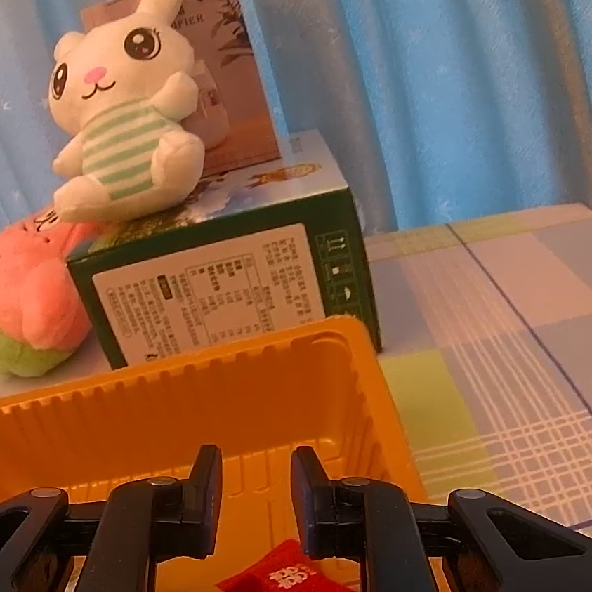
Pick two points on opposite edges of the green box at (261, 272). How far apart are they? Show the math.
True size ≈ 20.1 cm
Edges: (99, 340), (360, 231)
Size in the image = √((360 - 99)² + (340 - 231)²) = 283 px
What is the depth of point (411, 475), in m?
0.19
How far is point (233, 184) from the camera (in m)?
0.39
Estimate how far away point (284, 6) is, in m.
0.48
